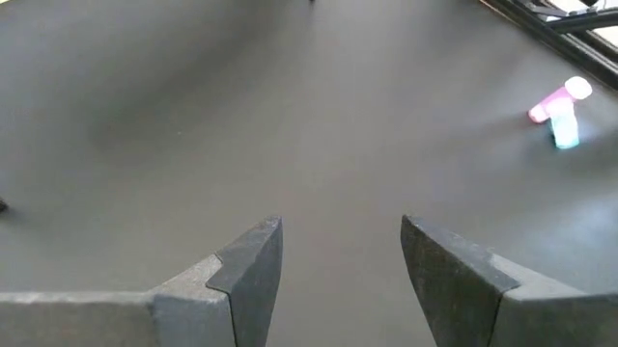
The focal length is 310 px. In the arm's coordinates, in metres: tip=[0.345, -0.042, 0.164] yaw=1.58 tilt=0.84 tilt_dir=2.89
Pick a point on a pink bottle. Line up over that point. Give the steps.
Pink bottle: at (575, 91)
Where the gripper would land: (267, 285)
Error right in the image: about 0.339 m
Error up in the image: about 0.219 m
Image right, in the arm's axes = (cos(yaw), sin(yaw)) = (cos(1.58), sin(1.58)) = (-0.009, 1.000)
Image up, in the arm's axes = (-sin(yaw), cos(yaw)) = (-1.000, -0.009)
Move = error right * image right + error up * image up = 0.339 * (-0.009, 1.000) + 0.219 * (-1.000, -0.009) = (-0.222, 0.337) m
Target = tip + move = (0.345, -0.042) + (-0.222, 0.337) = (0.123, 0.295) m
Length of the move = sqrt((-0.222)^2 + 0.337^2) = 0.404 m
Lined up before the move (within 0.02 m)? 0.404 >= 0.02, so no
